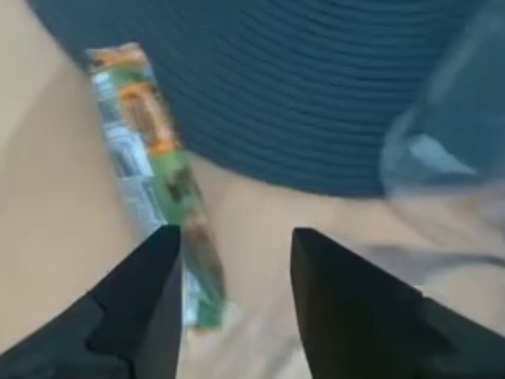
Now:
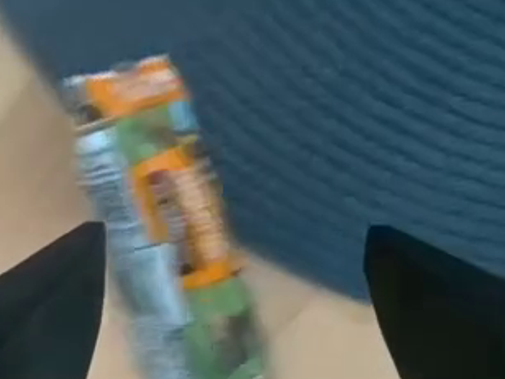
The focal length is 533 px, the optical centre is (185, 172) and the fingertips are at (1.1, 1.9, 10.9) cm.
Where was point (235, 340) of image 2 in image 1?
[180, 184]
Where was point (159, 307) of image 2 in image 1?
[137, 165]
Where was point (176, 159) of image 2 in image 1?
[142, 89]
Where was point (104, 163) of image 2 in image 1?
[105, 88]
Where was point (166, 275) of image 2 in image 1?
[140, 150]
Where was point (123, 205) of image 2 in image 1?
[117, 111]
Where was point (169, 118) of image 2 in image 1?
[138, 70]
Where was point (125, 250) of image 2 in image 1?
[118, 134]
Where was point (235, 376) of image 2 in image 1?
[181, 204]
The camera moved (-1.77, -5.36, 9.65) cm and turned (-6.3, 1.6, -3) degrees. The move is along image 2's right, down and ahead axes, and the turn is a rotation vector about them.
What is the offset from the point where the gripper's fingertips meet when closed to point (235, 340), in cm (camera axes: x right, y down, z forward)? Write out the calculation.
In image 1: (180, 184)
Lens distortion: small
Corrected for the turn = (180, 184) rotated by (6.3, -1.6, 3) degrees = (166, 125)
Disparity in y = 125 − 340 = -215 px
Pixels from centre = 125 − 172 = -47 px
Depth = (focal length × move down − pixels from centre × move ahead) ÷ disparity = (533 × (-5.36) − (-47) × 9.65) ÷ (-215) = (-2856.88 − (-453.55)) ÷ (-215) = -2403.33 ÷ (-215) = 11.2 cm
Right of the camera = (x − centre x) × depth ÷ focal length = (235 − 185) × 11.2 ÷ 533 = 1.1 cm
Down from the camera = (y − centre y) × depth ÷ focal length = (340 − 172) × 11.2 ÷ 533 = 3.5 cm
Offset = (right, down, depth) − fingertips = (1.1, 3.5, 11.2) − (1.1, 1.9, 10.9) = (0.0, 1.6, 0.3) cm
Between the fingers? maybe
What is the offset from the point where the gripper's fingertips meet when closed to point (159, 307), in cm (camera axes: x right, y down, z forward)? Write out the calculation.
In image 1: (137, 165)
Lens distortion: small
Corrected for the turn = (137, 165) rotated by (6.3, -1.6, 3) degrees = (123, 103)
Disparity in y = 103 − 307 = -204 px
Pixels from centre = 103 − 172 = -69 px
Depth = (focal length × move down − pixels from centre × move ahead) ÷ disparity = (533 × (-5.36) − (-69) × 9.65) ÷ (-204) = (-2856.88 − (-665.85)) ÷ (-204) = -2191.03 ÷ (-204) = 10.7 cm
Right of the camera = (x − centre x) × depth ÷ focal length = (159 − 185) × 10.7 ÷ 533 = -0.5 cm
Down from the camera = (y − centre y) × depth ÷ focal length = (307 − 172) × 10.7 ÷ 533 = 2.7 cm
Offset = (right, down, depth) − fingertips = (-0.5, 2.7, 10.7) − (1.1, 1.9, 10.9) = (-1.6, 0.8, -0.2) cm
Between the fingers? yes
